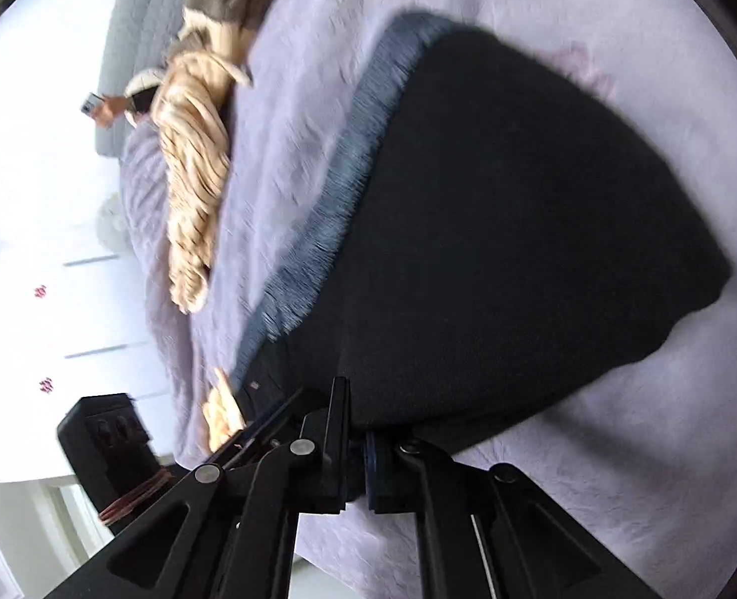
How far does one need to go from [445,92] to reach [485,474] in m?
0.15

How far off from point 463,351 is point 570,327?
1.98 inches

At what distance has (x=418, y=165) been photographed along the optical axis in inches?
5.40

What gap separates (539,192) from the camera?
9.7cm

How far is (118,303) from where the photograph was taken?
5.058 feet

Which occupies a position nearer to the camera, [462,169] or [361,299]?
[462,169]

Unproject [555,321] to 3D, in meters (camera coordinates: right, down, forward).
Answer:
(0.069, 0.008, 0.098)

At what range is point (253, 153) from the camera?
0.30 m

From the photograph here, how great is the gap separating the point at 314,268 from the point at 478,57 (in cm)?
17.1

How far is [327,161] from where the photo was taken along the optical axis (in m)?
0.20

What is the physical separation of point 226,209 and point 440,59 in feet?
1.26

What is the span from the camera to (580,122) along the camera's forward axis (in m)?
0.08

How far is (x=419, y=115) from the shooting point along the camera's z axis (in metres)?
0.13

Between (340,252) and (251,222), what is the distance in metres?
0.19

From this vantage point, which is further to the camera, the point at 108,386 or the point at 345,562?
the point at 108,386

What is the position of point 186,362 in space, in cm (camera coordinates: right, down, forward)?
(-53.0, 18.3, 77.0)

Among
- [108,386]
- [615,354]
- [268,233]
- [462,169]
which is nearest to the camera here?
[615,354]

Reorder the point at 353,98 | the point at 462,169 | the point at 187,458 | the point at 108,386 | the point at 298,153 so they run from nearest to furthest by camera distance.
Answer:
the point at 462,169 → the point at 353,98 → the point at 298,153 → the point at 187,458 → the point at 108,386

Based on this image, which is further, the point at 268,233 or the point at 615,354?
the point at 268,233

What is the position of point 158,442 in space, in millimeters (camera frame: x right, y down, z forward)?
(-1178, 805, 1294)

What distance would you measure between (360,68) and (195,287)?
0.59 meters

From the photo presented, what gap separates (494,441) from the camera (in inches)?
4.88

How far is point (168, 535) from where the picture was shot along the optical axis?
44 millimetres
